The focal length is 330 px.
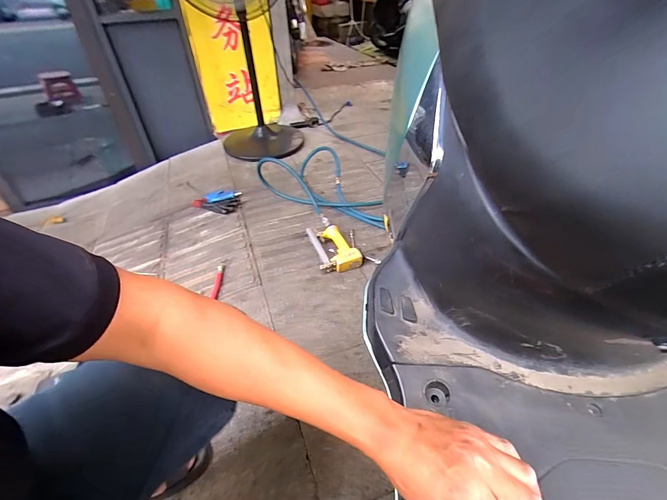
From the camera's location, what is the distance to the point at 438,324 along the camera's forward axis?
413 mm

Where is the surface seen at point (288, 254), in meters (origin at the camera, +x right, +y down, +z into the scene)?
(-0.147, 0.015, 1.077)

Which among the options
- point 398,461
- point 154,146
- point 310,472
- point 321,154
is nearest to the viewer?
point 398,461

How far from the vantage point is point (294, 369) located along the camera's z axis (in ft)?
1.04

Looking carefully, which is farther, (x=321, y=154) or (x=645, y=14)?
(x=321, y=154)

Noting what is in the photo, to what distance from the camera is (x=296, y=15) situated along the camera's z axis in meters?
2.22

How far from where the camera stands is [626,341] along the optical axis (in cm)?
29.5

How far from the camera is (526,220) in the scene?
228 millimetres

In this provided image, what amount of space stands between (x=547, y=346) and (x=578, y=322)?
64 millimetres

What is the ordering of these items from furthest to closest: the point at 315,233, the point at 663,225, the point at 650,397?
the point at 315,233 → the point at 650,397 → the point at 663,225

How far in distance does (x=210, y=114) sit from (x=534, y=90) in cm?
176.2

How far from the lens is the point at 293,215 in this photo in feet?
4.00

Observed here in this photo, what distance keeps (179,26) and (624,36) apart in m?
1.71

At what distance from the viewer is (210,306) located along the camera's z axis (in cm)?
31.7

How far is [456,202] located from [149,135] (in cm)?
198.0

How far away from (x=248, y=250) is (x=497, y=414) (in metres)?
0.88

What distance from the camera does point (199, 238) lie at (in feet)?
3.95

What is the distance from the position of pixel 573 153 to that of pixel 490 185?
6.5 cm

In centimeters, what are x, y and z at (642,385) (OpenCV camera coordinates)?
(33.3, 14.5, 36.0)

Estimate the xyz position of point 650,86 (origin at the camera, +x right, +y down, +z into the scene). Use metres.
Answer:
(0.163, -0.084, 0.170)

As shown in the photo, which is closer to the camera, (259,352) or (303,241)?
(259,352)

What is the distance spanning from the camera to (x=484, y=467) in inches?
10.93

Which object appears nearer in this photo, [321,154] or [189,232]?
[189,232]
